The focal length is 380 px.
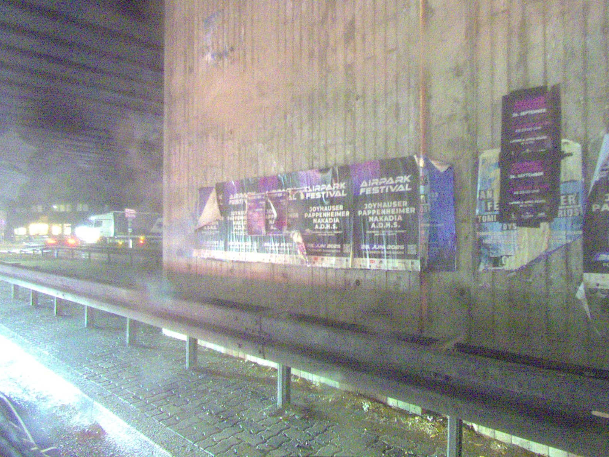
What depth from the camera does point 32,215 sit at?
6095 cm

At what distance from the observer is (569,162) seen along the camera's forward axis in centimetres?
212

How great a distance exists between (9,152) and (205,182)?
57.9ft

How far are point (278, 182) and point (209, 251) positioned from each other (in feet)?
4.25

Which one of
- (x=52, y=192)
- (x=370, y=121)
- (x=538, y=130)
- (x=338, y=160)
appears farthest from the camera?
(x=52, y=192)

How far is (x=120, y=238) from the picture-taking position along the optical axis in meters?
47.3

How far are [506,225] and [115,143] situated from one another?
16.0 m

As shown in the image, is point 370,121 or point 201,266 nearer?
point 370,121

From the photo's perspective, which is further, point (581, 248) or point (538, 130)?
point (538, 130)

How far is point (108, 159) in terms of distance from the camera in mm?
18275

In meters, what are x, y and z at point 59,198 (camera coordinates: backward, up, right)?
(-59.37, 4.39, -37.28)

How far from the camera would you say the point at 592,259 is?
2.06m

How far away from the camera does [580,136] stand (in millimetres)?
2093

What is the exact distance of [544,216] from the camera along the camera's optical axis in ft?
7.20

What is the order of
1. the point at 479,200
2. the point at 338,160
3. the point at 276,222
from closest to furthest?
1. the point at 479,200
2. the point at 338,160
3. the point at 276,222

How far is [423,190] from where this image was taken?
2.73 m

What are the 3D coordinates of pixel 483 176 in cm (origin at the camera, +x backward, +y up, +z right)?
(-247, 34, 119)

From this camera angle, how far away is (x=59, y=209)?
5949 cm

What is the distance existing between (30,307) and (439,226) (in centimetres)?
756

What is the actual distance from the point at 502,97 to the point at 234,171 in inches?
106

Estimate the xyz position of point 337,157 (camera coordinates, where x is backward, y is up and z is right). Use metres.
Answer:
(-3.22, 0.58, 0.28)

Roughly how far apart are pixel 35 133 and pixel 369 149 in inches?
591

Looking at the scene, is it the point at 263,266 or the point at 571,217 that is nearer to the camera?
the point at 571,217
